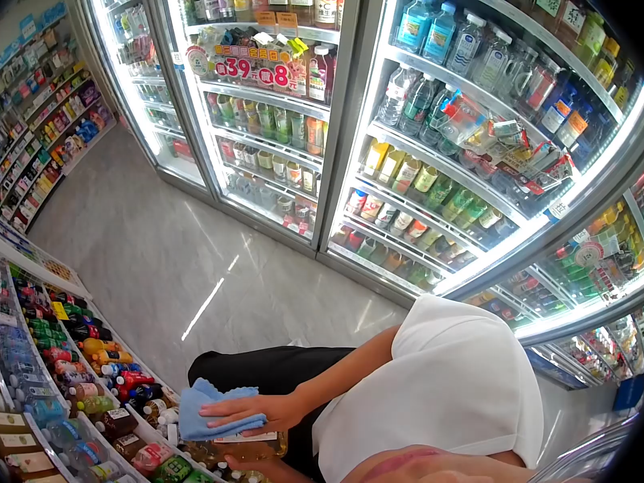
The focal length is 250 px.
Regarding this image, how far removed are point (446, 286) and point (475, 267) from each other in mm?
247

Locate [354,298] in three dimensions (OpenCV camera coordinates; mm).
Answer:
(192, 329, 1399)

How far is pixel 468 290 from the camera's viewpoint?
984mm

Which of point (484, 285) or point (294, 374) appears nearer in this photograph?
point (294, 374)

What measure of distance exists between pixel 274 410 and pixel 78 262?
6.522ft

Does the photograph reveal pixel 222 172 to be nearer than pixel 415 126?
No

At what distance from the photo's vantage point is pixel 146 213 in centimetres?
141.9

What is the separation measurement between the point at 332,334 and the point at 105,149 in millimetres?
2621

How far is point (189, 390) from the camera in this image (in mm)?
342

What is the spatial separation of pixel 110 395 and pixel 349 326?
124.1cm

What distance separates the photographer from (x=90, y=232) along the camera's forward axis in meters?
1.332

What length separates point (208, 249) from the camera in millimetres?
1372

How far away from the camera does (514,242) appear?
65.9cm

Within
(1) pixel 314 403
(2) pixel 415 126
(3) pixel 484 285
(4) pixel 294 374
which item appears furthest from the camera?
(3) pixel 484 285

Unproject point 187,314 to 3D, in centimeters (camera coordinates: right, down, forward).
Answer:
(-77.0, 42.5, 123.4)

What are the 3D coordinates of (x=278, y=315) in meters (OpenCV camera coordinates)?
(-0.230, 0.400, 1.275)

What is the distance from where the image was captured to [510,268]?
2.431 ft

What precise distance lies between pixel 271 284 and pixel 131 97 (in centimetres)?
146.2

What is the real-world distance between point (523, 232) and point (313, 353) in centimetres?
76.1

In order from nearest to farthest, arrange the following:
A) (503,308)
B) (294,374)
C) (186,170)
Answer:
(294,374) < (503,308) < (186,170)

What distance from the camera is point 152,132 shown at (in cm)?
124.0

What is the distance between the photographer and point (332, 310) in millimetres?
1358

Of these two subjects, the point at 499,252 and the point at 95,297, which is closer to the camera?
the point at 499,252
